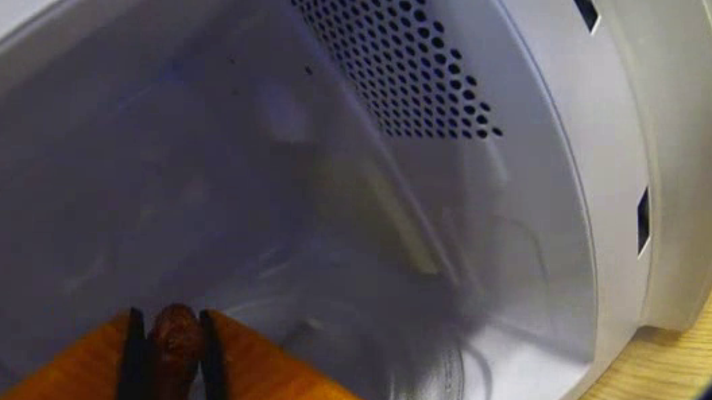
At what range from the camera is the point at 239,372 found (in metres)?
0.11

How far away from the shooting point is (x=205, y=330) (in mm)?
129

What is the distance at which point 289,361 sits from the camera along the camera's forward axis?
0.390ft

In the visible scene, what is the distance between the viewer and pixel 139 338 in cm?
11.5

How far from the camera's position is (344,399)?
0.340 feet

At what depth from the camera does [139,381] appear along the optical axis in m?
0.10

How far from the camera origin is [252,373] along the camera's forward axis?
11.1 centimetres
